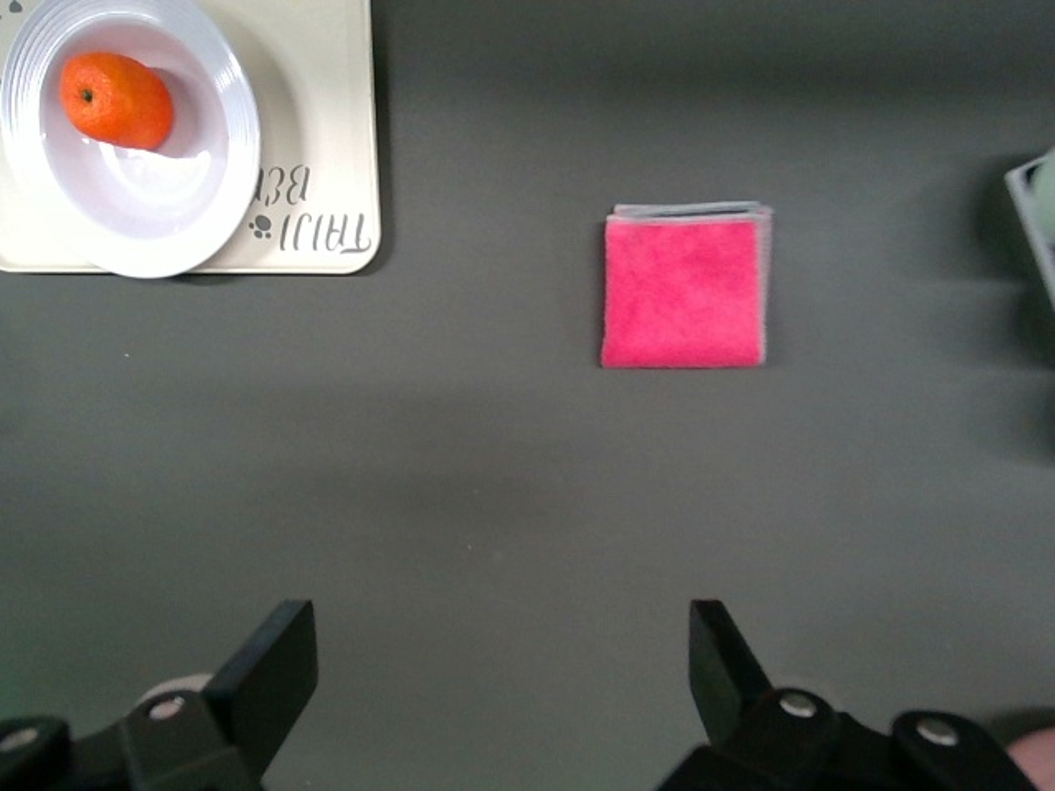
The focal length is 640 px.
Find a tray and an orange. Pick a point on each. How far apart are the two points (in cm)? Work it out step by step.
Tray: pixel (305, 53), depth ≈ 49.4 cm
Orange: pixel (116, 99), depth ≈ 46.4 cm
Offset in the image plane ≈ 13.8 cm
Depth offset = 49.4 - 46.4 = 3.0 cm
Total distance = √(offset in the image plane² + depth offset²) = √(13.8² + 3.0²) = 14.1 cm
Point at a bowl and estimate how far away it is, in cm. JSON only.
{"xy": [140, 213], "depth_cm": 54.0}
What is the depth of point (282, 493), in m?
0.58
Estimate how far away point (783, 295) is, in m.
0.48
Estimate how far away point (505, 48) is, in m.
0.47
